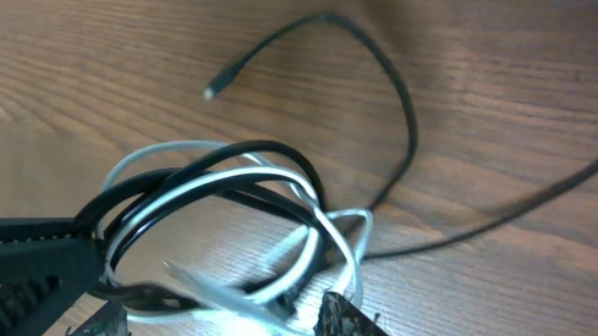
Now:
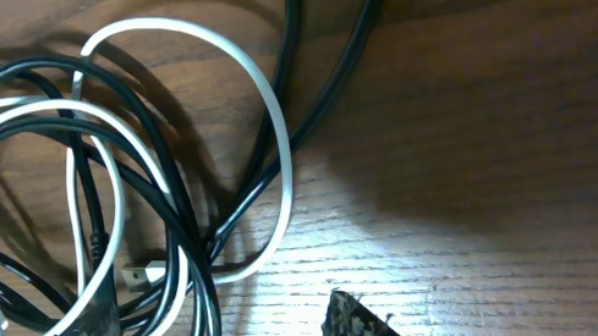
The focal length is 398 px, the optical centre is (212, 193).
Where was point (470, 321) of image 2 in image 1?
out of view
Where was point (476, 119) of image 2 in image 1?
out of view
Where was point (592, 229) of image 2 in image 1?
out of view
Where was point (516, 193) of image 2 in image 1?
out of view
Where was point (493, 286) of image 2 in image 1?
out of view
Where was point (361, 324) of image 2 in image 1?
on the gripper
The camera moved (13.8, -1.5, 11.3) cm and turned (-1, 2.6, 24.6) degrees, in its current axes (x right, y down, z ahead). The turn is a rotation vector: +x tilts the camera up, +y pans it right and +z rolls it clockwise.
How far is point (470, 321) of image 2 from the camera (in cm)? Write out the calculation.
Same point in image 1: out of view, so can't triangulate
Estimated depth ≈ 11.3 cm
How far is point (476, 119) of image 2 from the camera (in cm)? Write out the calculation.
Same point in image 1: out of view, so can't triangulate
Estimated depth ≈ 10.1 cm
